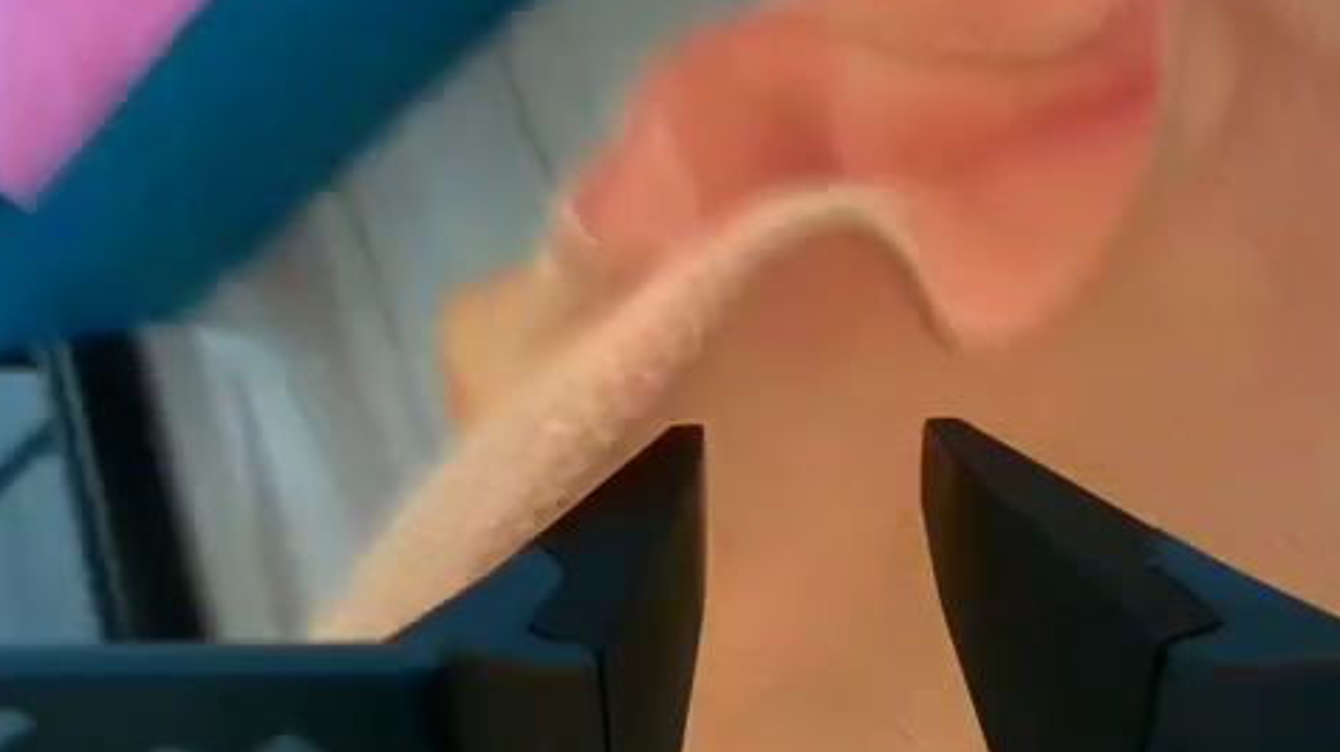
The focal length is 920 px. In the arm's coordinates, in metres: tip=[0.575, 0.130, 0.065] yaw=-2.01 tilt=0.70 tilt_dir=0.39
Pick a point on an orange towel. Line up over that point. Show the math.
Orange towel: pixel (1095, 185)
Going straight down, the gripper lands at: (956, 443)
Gap right in the image ≈ 0.027 m
Gap up in the image ≈ 0.039 m
Image right, in the arm's axes = (cos(yaw), sin(yaw)) = (cos(-2.01), sin(-2.01)) = (-0.425, -0.905)
Image up, in the arm's axes = (-sin(yaw), cos(yaw)) = (0.905, -0.425)
Move = gap right · image right + gap up · image up = 0.027 · (-0.425, -0.905) + 0.039 · (0.905, -0.425) = (0.024, -0.041) m
New position = tip + move = (0.575, 0.130) + (0.024, -0.041) = (0.599, 0.089) m
Distance to move = √(0.024² + (-0.041)²) = 0.048 m
Lined up already (within 0.02 m)? 0.048 ≥ 0.02, so no
